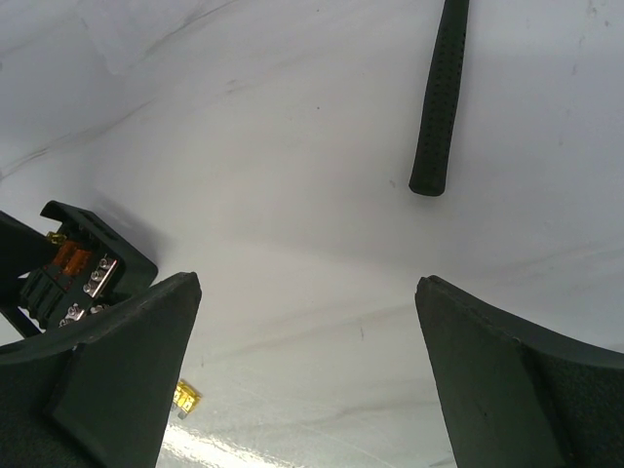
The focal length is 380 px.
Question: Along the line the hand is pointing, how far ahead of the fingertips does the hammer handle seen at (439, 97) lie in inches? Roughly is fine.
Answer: 5

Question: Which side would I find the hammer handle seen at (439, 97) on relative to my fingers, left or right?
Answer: right

